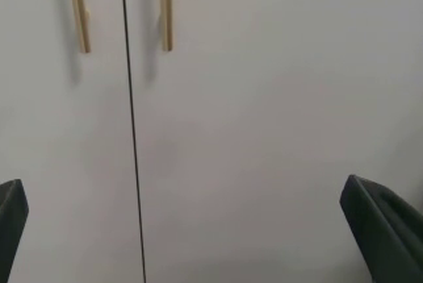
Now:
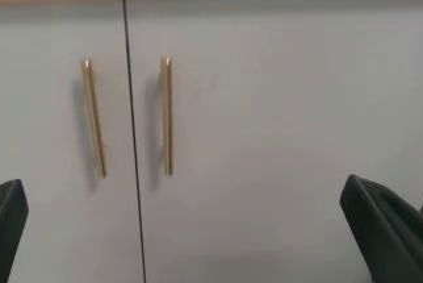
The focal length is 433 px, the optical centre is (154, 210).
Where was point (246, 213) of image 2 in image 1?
[260, 119]
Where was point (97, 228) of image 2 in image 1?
[83, 138]
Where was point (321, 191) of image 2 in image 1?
[351, 88]
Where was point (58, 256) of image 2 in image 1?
[37, 177]
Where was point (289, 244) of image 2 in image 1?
[310, 164]
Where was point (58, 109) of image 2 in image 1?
out of view
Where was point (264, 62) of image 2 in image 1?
out of view
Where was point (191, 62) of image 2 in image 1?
out of view
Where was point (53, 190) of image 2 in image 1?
[27, 81]
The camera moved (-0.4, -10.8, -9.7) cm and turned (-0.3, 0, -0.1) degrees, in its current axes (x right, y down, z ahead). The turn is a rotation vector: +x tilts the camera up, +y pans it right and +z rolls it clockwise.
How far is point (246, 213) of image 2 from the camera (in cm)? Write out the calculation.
In image 1: (260, 119)
Lens distortion: small
With the camera's turn undone = (260, 119) rotated by (0.3, 0, 0.1) degrees = (260, 117)
Parallax in y = 117 - 213 = -96 px
Pixels from centre = 117 - 210 = -93 px
Depth = (focal length * move down - pixels from centre * move ahead) / parallax = (433 * (-10.8) - (-93) * (-9.7)) / (-96) = (-4676.4 - 902.1) / (-96) = -5578.5 / (-96) = 58.1 cm
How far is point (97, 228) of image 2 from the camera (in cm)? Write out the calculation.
In image 1: (83, 138)
Lens distortion: small
With the camera's turn undone = (83, 138) rotated by (0.3, 0, 0.1) degrees = (83, 136)
Parallax in y = 136 - 228 = -92 px
Pixels from centre = 136 - 210 = -74 px
Depth = (focal length * move down - pixels from centre * move ahead) / parallax = (433 * (-10.8) - (-74) * (-9.7)) / (-92) = (-4676.4 - 717.8) / (-92) = -5394.2 / (-92) = 58.6 cm
